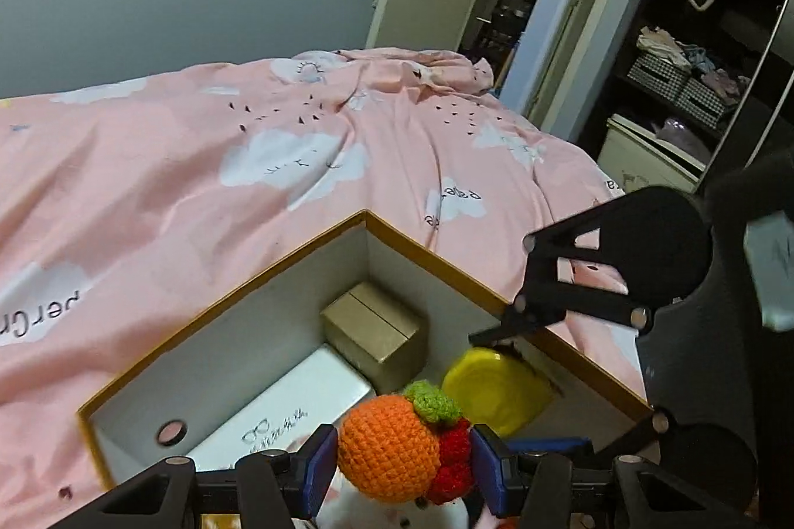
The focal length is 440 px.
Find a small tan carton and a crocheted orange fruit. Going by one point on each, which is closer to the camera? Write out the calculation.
Small tan carton: pixel (374, 326), depth ≈ 28.7 cm
Crocheted orange fruit: pixel (388, 448), depth ≈ 13.7 cm
Depths: 13.7 < 28.7
Closer: crocheted orange fruit
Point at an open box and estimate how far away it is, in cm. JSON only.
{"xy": [218, 314], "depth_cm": 22.9}
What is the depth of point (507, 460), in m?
0.107
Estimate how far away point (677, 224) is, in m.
0.125
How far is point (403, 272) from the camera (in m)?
0.284
